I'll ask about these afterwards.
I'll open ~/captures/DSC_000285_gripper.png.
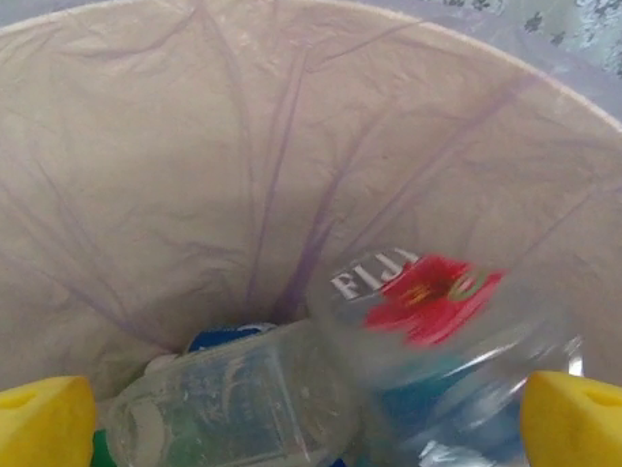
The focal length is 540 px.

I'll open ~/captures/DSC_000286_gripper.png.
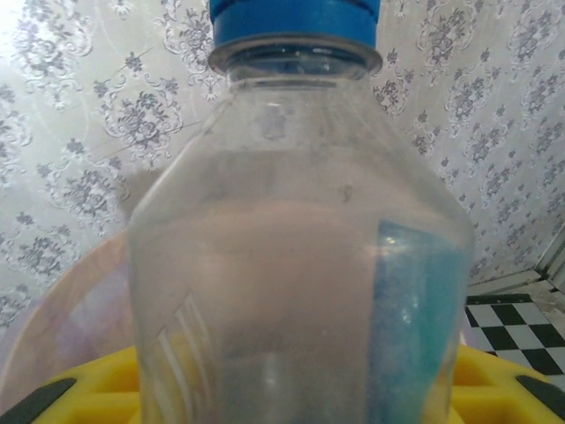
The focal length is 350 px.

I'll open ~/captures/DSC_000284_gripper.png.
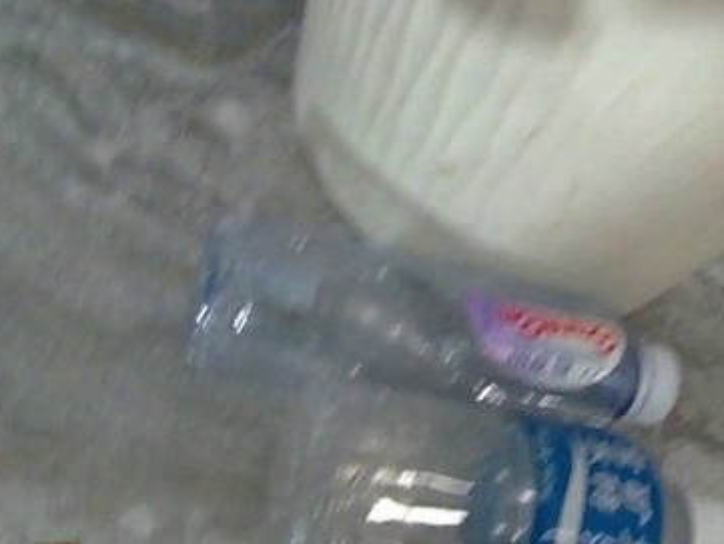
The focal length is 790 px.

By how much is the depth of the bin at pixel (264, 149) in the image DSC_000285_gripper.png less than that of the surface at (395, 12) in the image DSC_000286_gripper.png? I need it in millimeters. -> 76 millimetres
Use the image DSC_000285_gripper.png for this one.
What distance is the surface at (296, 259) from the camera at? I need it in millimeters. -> about 294 millimetres
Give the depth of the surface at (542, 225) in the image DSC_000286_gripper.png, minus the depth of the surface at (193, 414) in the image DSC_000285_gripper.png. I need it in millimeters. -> 369 millimetres
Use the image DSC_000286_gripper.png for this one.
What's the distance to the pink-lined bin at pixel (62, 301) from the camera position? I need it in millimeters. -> about 221 millimetres
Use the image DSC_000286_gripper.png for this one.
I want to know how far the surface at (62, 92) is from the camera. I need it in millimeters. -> about 259 millimetres
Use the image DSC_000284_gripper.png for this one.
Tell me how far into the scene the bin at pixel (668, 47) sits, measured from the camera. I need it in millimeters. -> about 188 millimetres
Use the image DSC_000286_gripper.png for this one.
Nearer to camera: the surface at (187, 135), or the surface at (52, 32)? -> the surface at (52, 32)
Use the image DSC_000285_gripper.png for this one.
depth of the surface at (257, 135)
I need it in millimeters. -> about 225 millimetres
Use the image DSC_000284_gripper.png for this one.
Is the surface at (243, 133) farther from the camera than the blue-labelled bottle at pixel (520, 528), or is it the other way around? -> the surface at (243, 133)
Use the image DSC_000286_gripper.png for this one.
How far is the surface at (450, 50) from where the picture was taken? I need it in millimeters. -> about 348 millimetres
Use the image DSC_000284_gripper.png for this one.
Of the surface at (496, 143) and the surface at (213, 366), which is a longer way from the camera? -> the surface at (213, 366)
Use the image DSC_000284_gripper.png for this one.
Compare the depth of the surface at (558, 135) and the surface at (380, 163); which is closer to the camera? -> the surface at (558, 135)
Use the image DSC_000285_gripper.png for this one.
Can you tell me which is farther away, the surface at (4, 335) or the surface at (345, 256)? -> the surface at (345, 256)
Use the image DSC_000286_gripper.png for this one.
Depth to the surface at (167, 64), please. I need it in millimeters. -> about 272 millimetres
